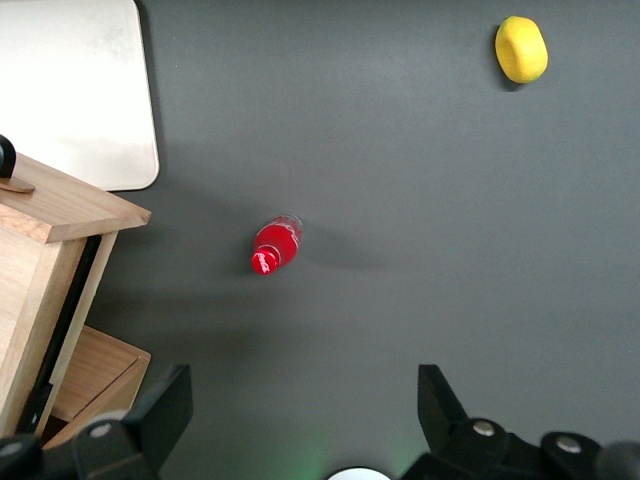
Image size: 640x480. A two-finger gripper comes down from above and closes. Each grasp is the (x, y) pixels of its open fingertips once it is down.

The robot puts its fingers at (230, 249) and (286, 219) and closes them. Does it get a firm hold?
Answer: No

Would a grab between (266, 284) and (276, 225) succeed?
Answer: Yes

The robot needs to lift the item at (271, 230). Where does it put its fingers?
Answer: [[253, 238], [295, 265]]

